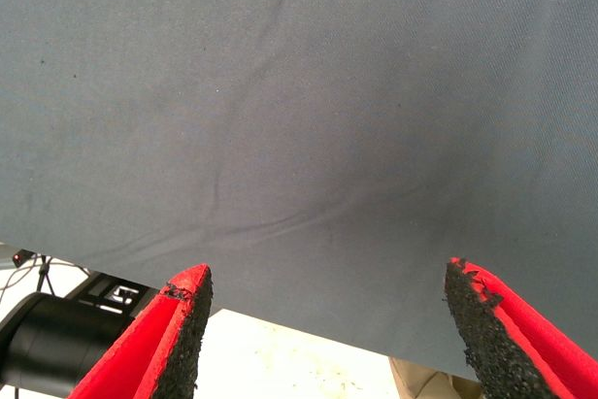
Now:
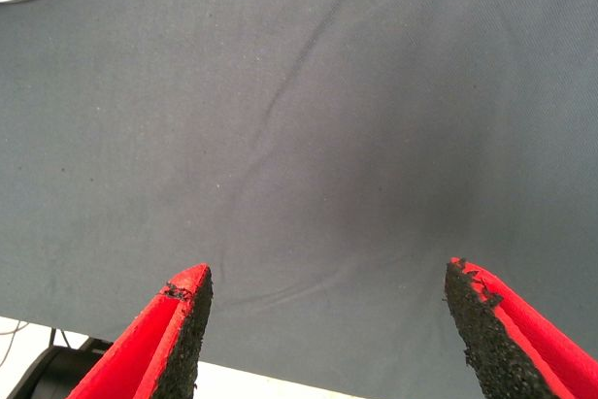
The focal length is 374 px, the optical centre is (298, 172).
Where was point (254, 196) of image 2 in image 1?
[257, 106]
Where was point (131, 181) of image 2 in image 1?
[120, 79]
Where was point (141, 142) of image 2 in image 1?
[132, 32]
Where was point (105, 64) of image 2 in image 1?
out of view
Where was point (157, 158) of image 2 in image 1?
[150, 53]
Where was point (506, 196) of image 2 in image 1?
[539, 122]
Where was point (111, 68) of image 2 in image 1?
out of view
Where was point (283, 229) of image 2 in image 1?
[287, 147]
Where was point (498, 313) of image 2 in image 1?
on the gripper
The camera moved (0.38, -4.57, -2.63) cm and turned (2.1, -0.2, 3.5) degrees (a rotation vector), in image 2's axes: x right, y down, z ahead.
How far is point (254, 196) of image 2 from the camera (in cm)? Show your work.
In image 1: (257, 106)
Lens distortion: small
Without the rotation = (257, 106) rotated by (-2.1, 0.2, -3.5) degrees = (255, 123)
Shift in y = 123 - 196 = -73 px
Pixels from centre = 123 - 172 = -49 px
Depth = (focal length * move down - pixels from centre * move ahead) / shift = (374 * (-4.57) - (-49) * (-2.63)) / (-73) = (-1709.18 - 128.87) / (-73) = -1838.05 / (-73) = 25.2 cm
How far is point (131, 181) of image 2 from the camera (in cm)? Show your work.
In image 1: (120, 79)
Lens distortion: small
Without the rotation = (120, 79) rotated by (-2.1, 0.2, -3.5) degrees = (118, 104)
Shift in y = 104 - 181 = -77 px
Pixels from centre = 104 - 172 = -68 px
Depth = (focal length * move down - pixels from centre * move ahead) / shift = (374 * (-4.57) - (-68) * (-2.63)) / (-77) = (-1709.18 - 178.84) / (-77) = -1888.02 / (-77) = 24.5 cm
